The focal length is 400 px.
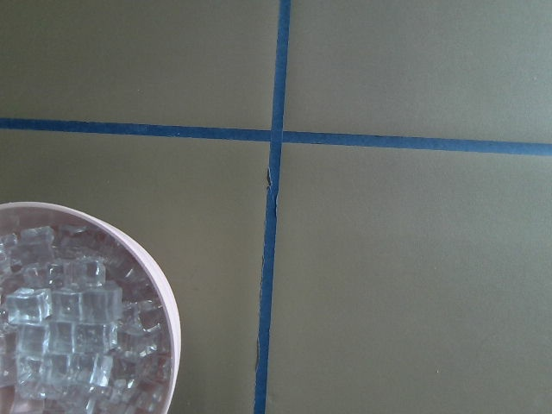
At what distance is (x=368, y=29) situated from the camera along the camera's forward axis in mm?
352

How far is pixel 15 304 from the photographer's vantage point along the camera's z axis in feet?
0.986

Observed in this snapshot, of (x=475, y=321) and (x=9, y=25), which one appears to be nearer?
(x=475, y=321)

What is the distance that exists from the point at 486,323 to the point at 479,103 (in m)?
0.192

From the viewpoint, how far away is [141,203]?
0.360m

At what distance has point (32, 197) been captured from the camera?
36.6 centimetres

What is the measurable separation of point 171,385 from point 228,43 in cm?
28.2

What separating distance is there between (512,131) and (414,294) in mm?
165

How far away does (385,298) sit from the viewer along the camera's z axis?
34.9cm

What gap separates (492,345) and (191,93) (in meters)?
0.346

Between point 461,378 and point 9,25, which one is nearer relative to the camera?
point 461,378

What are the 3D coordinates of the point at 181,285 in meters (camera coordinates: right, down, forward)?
(-0.085, 0.071, 0.357)

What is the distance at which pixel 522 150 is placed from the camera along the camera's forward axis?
0.345 meters

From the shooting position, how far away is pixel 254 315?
354 millimetres

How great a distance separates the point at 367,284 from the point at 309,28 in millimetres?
232

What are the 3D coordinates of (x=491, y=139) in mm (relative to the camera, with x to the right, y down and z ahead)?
(186, -58, 346)

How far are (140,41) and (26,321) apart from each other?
0.253 meters

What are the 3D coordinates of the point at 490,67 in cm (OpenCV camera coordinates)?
(18.6, -12.0, 34.7)

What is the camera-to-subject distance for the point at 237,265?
355 millimetres

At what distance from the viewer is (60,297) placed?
30.2 centimetres
